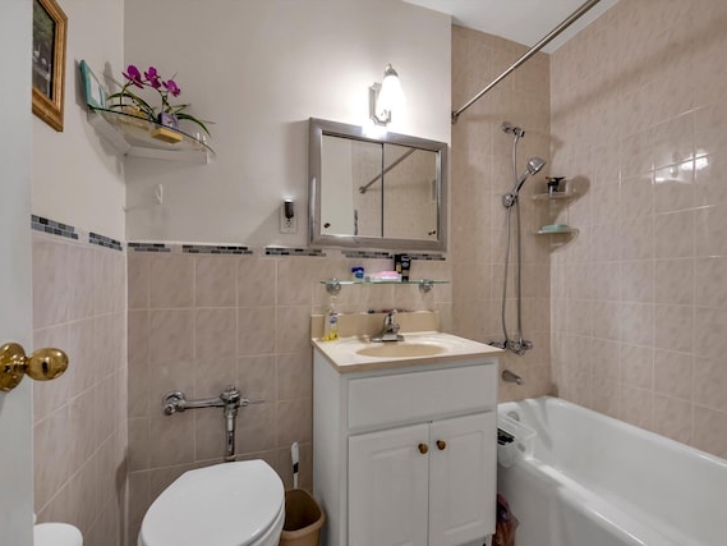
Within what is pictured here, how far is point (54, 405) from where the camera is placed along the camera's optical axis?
0.86m

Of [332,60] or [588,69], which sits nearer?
[332,60]

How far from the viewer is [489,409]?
4.11 feet

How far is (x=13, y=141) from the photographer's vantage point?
0.46 m

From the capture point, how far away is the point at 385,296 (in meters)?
1.58

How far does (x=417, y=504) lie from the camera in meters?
1.14

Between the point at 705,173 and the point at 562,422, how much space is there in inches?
56.5

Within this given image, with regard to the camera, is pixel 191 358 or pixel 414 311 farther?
pixel 414 311

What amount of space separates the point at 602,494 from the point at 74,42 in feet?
8.96

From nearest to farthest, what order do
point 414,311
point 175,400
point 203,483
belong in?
1. point 203,483
2. point 175,400
3. point 414,311

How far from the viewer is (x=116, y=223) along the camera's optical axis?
1.21m

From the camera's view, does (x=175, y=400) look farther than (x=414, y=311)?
No

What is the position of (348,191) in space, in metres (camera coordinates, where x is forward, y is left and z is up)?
(1.52, 0.07, 0.39)

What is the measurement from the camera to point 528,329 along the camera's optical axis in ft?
6.38

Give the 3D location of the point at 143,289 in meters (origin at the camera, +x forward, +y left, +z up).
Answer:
(1.29, 0.84, -0.06)

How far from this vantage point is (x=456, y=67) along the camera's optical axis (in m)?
1.80

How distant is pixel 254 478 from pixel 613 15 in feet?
8.95

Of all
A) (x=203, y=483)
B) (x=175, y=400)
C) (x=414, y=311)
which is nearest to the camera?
(x=203, y=483)

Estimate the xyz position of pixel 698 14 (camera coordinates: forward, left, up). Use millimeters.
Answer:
(1298, -1450, 1115)

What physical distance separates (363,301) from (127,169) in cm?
108

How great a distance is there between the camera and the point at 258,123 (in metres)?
1.42

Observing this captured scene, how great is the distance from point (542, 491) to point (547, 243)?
1.39 meters

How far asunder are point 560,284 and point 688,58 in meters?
1.21
